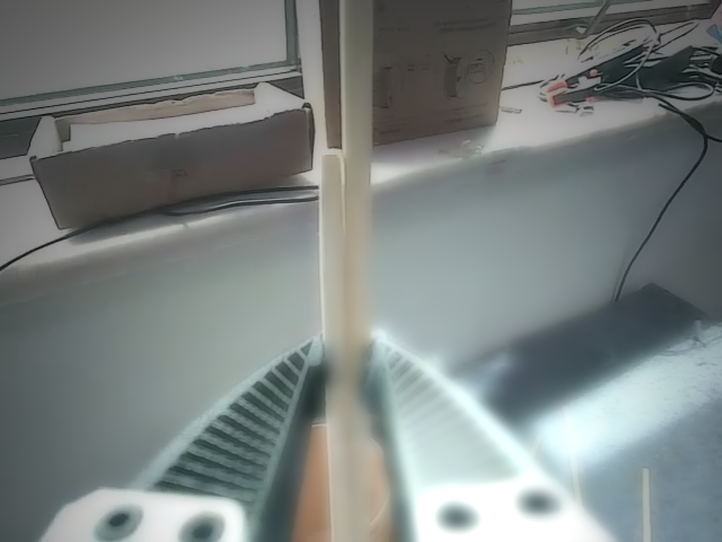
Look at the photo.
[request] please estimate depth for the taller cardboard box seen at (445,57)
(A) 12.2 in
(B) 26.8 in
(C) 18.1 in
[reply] (C) 18.1 in
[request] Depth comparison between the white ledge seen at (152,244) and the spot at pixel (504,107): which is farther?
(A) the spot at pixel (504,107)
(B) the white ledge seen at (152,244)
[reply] (A) the spot at pixel (504,107)
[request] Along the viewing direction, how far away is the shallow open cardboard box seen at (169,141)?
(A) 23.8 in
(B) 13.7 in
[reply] (B) 13.7 in
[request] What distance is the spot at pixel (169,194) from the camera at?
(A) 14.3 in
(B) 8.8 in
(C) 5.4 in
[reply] (A) 14.3 in
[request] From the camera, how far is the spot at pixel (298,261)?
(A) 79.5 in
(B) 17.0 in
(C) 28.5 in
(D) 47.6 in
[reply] (B) 17.0 in
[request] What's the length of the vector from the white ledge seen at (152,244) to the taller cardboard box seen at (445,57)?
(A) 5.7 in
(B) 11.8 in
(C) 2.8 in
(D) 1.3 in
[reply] (B) 11.8 in
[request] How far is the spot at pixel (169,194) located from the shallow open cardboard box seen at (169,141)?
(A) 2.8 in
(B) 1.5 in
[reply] (B) 1.5 in
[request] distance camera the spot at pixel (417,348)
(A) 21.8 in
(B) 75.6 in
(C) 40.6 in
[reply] (A) 21.8 in
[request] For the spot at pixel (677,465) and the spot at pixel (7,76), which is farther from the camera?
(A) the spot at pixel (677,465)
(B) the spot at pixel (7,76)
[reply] (B) the spot at pixel (7,76)
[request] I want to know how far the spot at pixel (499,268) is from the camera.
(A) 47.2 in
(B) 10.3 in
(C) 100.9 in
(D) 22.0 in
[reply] (D) 22.0 in
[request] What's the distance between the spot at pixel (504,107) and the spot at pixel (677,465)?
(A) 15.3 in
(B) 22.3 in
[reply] (A) 15.3 in
